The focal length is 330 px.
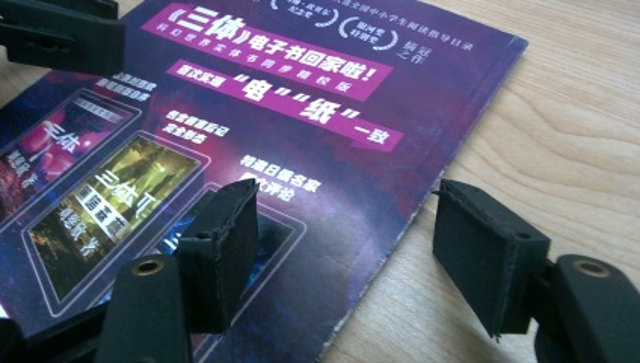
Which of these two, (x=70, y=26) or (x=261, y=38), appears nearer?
(x=70, y=26)

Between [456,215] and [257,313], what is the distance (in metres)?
0.062

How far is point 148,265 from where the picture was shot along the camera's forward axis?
0.211 feet

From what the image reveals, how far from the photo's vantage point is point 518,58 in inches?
5.23

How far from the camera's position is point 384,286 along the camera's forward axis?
10.3cm

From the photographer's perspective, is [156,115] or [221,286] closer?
[221,286]

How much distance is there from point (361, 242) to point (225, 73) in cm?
10.0

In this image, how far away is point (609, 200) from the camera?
10.7cm

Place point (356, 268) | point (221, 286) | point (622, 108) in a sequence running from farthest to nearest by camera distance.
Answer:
point (622, 108) > point (356, 268) > point (221, 286)

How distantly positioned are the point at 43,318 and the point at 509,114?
7.04 inches

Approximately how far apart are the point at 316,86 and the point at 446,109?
0.173 feet

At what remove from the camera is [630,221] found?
0.339 ft

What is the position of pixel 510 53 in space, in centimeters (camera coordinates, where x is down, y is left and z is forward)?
(-5.2, -7.9, 13.4)

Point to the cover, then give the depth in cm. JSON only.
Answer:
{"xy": [302, 97], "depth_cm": 13.6}

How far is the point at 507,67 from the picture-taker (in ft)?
0.430

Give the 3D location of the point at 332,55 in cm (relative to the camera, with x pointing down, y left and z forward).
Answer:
(-5.6, -0.6, 14.6)

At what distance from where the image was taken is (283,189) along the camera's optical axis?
0.376ft

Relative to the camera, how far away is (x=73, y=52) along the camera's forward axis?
0.132 meters
